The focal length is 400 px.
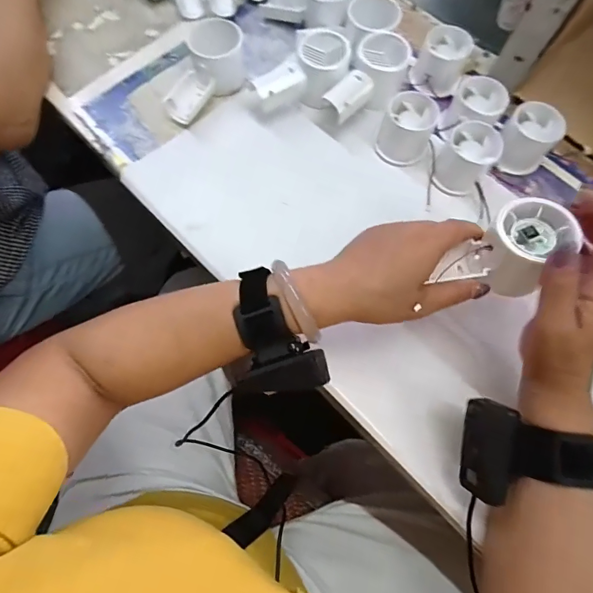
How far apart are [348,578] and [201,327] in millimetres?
354

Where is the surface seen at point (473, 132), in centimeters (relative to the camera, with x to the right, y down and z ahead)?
(17.7, -16.4, 39.9)

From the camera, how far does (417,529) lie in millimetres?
448

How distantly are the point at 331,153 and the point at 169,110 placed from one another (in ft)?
0.61

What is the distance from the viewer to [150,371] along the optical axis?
0.950 ft

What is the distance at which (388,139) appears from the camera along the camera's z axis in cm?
41.7

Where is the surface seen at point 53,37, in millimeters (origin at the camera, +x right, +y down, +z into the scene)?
(-299, -318, 472)

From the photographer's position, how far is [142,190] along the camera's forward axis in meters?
0.41

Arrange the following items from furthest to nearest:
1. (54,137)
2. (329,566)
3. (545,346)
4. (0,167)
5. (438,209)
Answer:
(54,137), (0,167), (329,566), (438,209), (545,346)

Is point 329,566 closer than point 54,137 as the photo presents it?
Yes

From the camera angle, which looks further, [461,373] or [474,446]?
[461,373]

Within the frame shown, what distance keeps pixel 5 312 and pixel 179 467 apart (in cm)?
34.4

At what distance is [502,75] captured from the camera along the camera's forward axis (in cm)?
46.8

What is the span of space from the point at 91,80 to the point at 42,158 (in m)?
0.43

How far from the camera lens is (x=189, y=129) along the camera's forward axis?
17.29 inches

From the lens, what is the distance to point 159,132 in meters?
0.44

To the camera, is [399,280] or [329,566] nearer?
[399,280]

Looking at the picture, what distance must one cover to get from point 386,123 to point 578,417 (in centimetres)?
31.2

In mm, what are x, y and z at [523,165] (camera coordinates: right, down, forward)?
(241, -140, 428)

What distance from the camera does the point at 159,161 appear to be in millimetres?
429

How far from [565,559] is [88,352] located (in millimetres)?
352

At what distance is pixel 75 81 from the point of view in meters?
0.46

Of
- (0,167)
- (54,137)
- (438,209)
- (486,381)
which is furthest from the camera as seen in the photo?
(54,137)
